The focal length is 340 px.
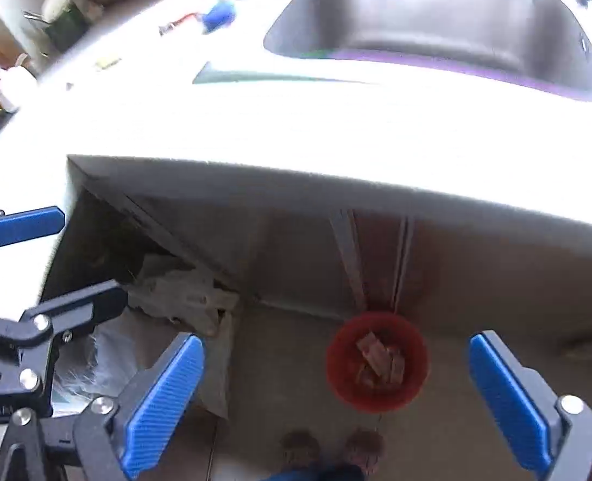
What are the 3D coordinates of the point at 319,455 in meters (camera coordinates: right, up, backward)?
(0.045, -0.575, -0.753)

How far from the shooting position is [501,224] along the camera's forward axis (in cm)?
18.1

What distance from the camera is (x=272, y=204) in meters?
0.257

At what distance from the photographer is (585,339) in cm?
53.7

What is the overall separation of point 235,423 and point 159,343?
0.345 m

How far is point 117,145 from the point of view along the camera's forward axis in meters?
0.273

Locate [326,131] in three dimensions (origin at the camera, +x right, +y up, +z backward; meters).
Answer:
(0.019, 0.074, -0.216)

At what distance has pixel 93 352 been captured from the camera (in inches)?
18.07

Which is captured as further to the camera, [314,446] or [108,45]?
[314,446]

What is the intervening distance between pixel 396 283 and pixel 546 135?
0.334m

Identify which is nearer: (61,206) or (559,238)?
(559,238)

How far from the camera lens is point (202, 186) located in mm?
264

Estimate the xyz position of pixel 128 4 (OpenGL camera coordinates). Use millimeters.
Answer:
(-367, 482, -495)

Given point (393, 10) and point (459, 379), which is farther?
point (459, 379)

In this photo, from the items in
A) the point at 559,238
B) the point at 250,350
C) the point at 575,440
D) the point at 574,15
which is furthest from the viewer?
the point at 250,350

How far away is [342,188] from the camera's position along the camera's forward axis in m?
0.205

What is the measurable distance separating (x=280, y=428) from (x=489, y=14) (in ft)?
3.463

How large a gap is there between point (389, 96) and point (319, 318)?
2.491ft

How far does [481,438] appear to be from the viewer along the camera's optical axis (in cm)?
66.3

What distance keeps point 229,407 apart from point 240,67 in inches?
34.72

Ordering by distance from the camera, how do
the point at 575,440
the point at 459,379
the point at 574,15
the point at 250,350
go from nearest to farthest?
the point at 575,440
the point at 574,15
the point at 459,379
the point at 250,350

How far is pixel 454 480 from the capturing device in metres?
0.636

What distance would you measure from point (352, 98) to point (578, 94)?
31.7cm
